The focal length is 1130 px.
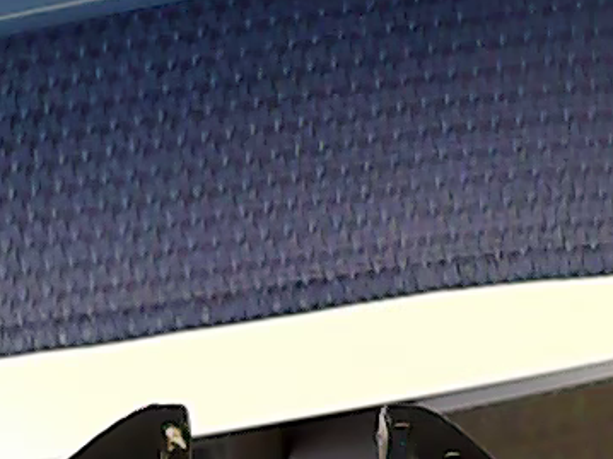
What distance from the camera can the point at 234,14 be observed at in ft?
1.054

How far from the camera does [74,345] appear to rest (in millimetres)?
334

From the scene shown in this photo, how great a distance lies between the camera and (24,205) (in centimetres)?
32.8

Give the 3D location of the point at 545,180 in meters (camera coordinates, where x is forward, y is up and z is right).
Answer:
(0.327, 0.014, 0.070)

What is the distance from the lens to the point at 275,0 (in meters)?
0.321

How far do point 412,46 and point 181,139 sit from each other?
72mm

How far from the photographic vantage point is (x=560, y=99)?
0.324m

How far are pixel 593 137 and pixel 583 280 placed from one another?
43mm

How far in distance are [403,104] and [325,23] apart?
0.033 metres

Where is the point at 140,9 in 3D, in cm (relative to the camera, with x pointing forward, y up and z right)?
(32.2, 6.4, -4.8)

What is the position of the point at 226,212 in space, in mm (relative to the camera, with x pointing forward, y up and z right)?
(328, 5, -23)

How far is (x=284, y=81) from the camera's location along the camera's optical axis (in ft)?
1.060

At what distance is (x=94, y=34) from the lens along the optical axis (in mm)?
322

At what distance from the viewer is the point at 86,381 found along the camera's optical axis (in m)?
0.339

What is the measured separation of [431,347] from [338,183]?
58mm

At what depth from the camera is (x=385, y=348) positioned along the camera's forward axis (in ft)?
1.115

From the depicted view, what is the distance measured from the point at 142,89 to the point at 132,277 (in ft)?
0.181

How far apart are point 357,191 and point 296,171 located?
0.019 m
